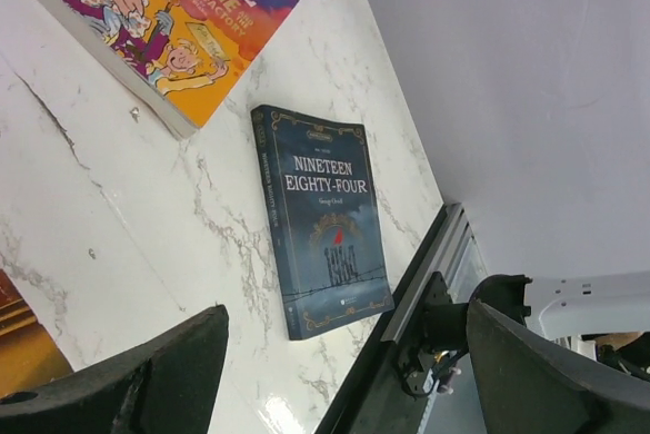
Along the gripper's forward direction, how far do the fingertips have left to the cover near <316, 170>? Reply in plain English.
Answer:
It's 0.258 m.
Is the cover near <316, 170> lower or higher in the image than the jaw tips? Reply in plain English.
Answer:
The cover near <316, 170> is higher in the image.
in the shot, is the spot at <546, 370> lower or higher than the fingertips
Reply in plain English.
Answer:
In the shot, the spot at <546, 370> appears lower than the fingertips.
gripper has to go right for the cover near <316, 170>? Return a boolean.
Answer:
False
